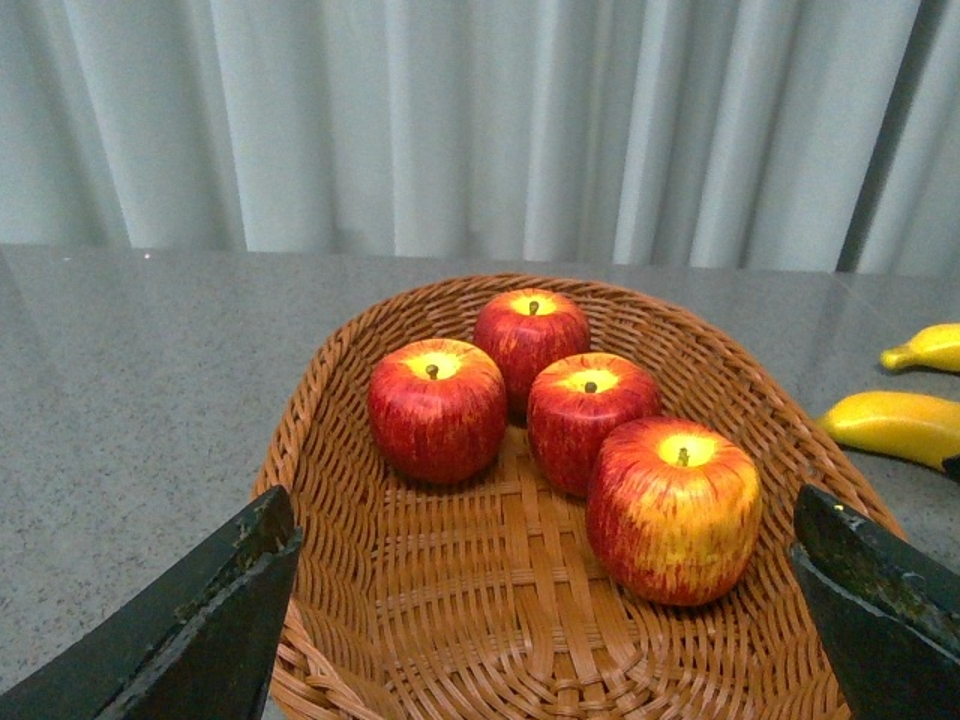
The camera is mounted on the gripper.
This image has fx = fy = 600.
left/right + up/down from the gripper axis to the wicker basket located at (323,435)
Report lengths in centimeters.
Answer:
left: 8.0, down: 9.4
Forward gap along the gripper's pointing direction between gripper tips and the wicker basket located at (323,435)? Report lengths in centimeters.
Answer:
14.5
